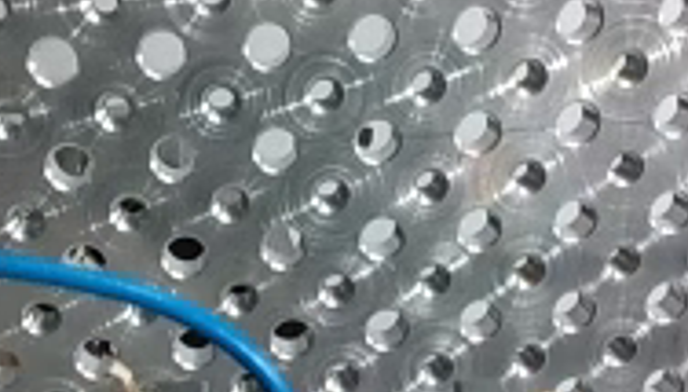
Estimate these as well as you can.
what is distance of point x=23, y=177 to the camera 0.212 m
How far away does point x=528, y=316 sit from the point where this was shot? 0.233 m
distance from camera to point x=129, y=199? 0.218 m
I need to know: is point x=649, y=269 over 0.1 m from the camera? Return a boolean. true
